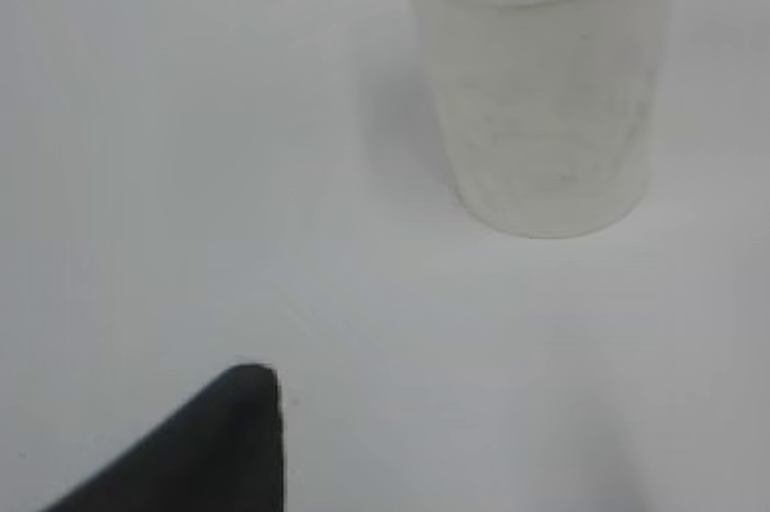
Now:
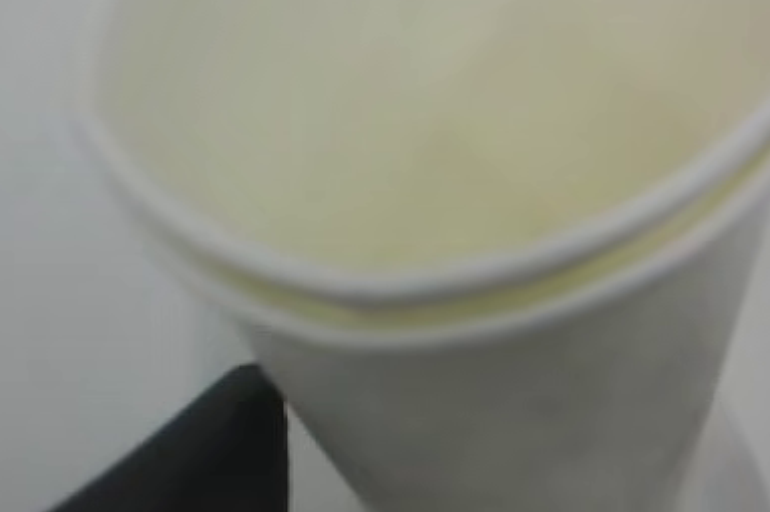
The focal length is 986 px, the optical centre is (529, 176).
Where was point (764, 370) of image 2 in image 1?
[715, 130]
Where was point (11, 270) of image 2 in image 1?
[272, 82]
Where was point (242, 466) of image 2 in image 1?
on the gripper
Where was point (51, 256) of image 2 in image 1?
[294, 75]
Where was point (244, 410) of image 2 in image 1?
on the gripper
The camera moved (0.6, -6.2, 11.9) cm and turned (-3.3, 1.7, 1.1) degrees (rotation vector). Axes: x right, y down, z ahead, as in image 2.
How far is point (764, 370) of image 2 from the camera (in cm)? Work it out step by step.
Same point in image 1: (715, 130)
Lens distortion: small
Corrected for the turn = (715, 130) rotated by (3.3, -1.7, -1.1) degrees = (684, 70)
Parallax in y = 70 - 370 = -300 px
Pixels from centre = 70 - 176 = -106 px
Depth = (focal length * move down - pixels from centre * move ahead) / parallax = (986 * (-6.2) - (-106) * 11.9) / (-300) = (-6113.2 - (-1261.4)) / (-300) = -4851.8 / (-300) = 16.2 cm
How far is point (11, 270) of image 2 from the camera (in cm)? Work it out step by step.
Same point in image 1: (272, 82)
Lens distortion: small
Corrected for the turn = (272, 82) rotated by (3.3, -1.7, -1.1) degrees = (236, 29)
Parallax in y = 29 - 270 = -241 px
Pixels from centre = 29 - 176 = -147 px
Depth = (focal length * move down - pixels from centre * move ahead) / parallax = (986 * (-6.2) - (-147) * 11.9) / (-241) = (-6113.2 - (-1749.3)) / (-241) = -4363.9 / (-241) = 18.1 cm
